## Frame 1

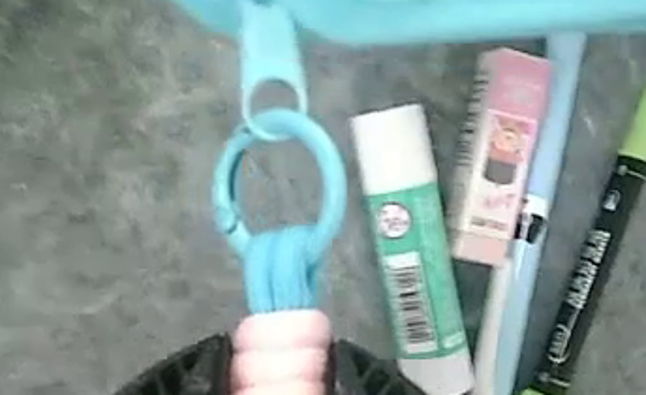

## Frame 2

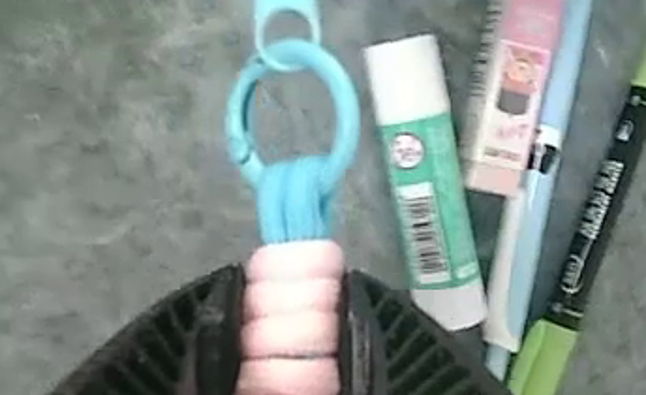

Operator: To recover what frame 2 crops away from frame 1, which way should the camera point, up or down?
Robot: up
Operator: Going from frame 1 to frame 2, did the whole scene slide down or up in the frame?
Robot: up
